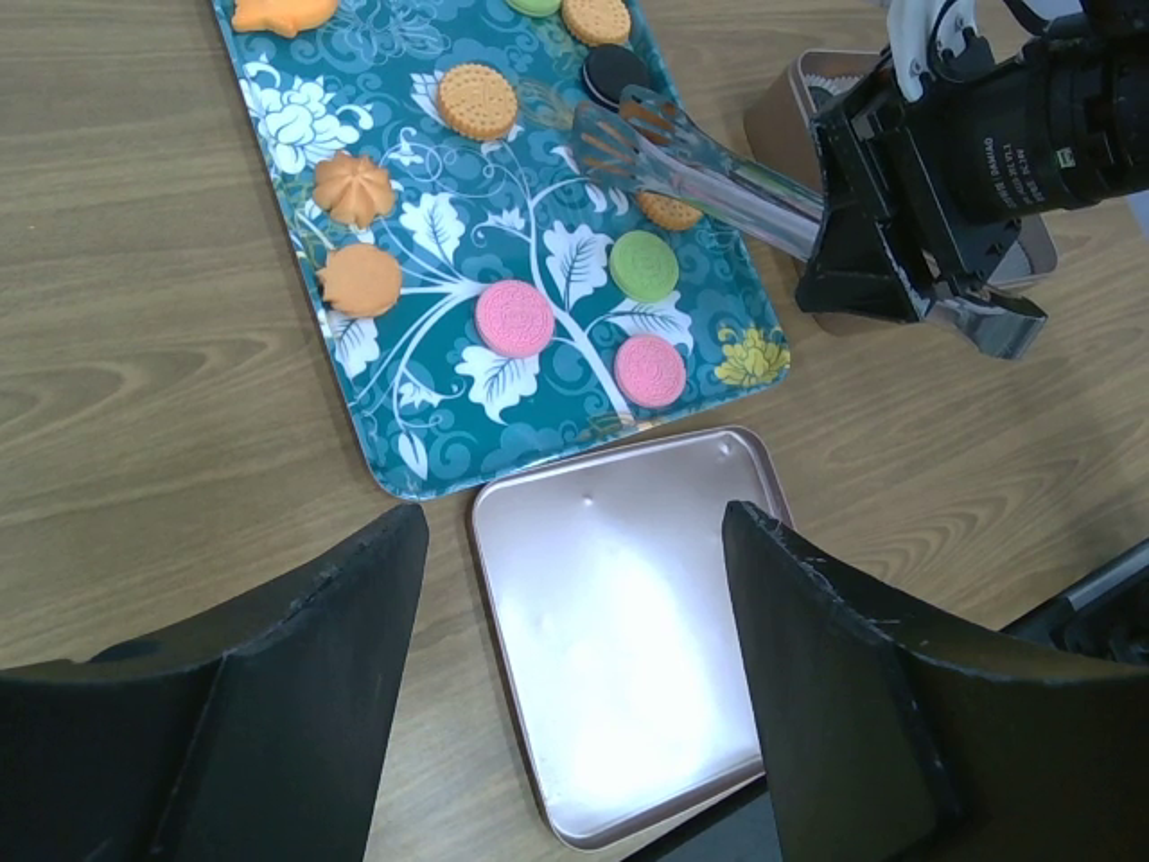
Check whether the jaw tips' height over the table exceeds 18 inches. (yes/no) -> no
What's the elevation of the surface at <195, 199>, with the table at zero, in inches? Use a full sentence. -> Measured up from the table, the surface at <195, 199> is at 0.0 inches.
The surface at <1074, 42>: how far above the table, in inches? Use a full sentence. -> Measured up from the table, the surface at <1074, 42> is at 9.3 inches.
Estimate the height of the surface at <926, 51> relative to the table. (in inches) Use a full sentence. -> The surface at <926, 51> is 8.0 inches above the table.
